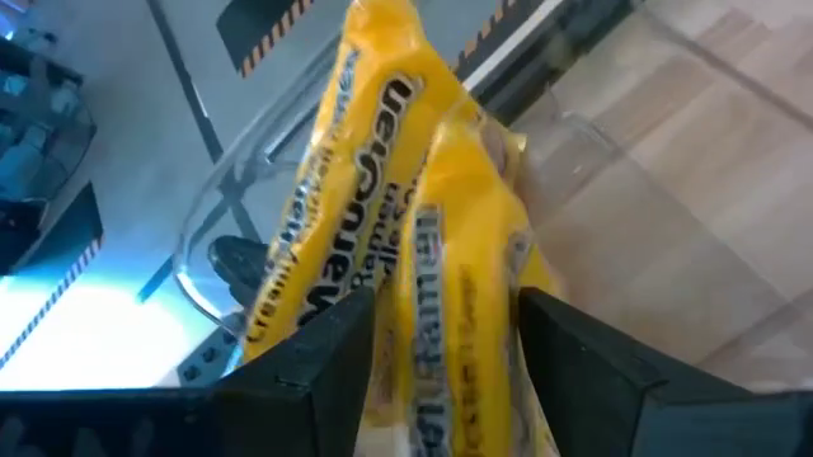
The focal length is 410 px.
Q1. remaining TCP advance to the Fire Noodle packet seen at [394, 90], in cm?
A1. 3.3 centimetres

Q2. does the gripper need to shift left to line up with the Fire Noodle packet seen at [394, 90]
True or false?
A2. true

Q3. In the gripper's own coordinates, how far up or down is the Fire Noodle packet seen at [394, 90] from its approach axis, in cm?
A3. 5.3 centimetres up

